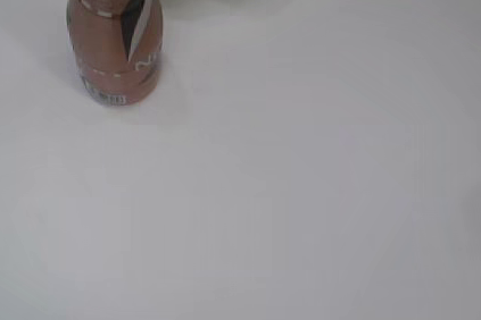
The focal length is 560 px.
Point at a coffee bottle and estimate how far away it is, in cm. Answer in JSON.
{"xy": [114, 14], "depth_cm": 29.8}
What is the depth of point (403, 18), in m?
0.433
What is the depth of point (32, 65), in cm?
39.8
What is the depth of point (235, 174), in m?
0.398
